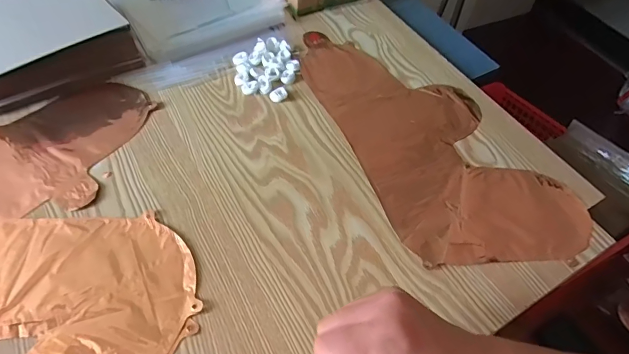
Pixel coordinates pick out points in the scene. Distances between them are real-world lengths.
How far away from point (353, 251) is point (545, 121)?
2.506 ft

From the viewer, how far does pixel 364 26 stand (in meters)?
0.639

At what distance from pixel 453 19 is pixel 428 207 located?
1.089 meters

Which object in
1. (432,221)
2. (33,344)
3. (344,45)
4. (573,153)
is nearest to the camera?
(33,344)

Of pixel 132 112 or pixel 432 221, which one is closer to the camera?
pixel 432 221

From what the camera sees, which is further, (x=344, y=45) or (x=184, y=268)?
(x=344, y=45)

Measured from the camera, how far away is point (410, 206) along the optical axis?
440mm

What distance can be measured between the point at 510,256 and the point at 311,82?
1.093 ft

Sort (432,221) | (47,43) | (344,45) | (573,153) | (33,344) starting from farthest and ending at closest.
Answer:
1. (573,153)
2. (344,45)
3. (47,43)
4. (432,221)
5. (33,344)

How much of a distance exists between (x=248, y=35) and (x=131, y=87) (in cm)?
19.0

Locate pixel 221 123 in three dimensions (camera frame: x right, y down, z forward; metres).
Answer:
(-0.118, -0.068, 0.495)

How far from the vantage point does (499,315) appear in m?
0.370

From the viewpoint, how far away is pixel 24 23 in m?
0.473

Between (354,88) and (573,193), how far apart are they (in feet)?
0.991

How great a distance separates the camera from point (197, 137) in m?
0.478

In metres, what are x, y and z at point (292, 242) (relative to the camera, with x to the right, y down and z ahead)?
(-0.022, 0.068, 0.404)

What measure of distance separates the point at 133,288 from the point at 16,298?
102 mm

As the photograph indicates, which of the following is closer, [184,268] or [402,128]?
[184,268]

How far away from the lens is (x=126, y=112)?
19.49 inches

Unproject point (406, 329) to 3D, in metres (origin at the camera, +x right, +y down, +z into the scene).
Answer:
(0.050, 0.084, 0.213)

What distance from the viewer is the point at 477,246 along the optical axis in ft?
1.347

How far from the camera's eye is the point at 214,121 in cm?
49.6

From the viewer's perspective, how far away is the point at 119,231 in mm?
399
